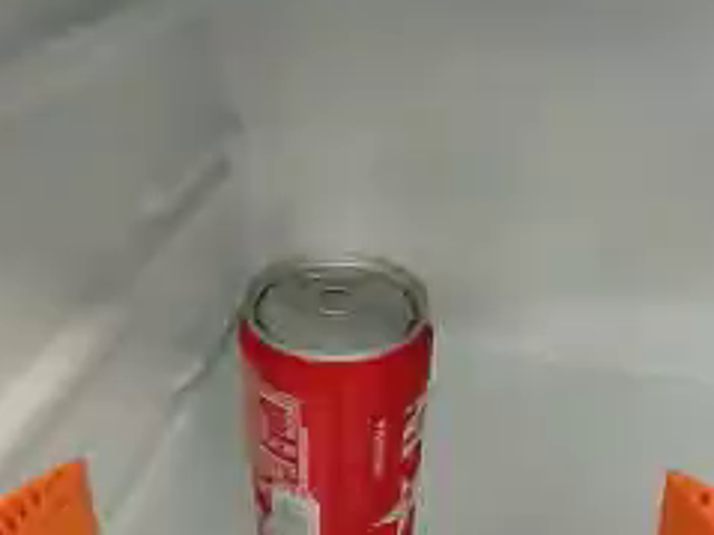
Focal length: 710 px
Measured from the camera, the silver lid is 8.1 inches away.
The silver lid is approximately 2.0 inches in width.
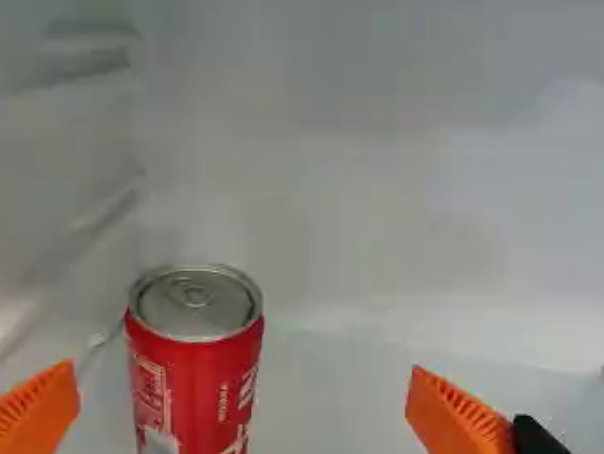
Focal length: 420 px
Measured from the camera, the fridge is 9.6 inches away.
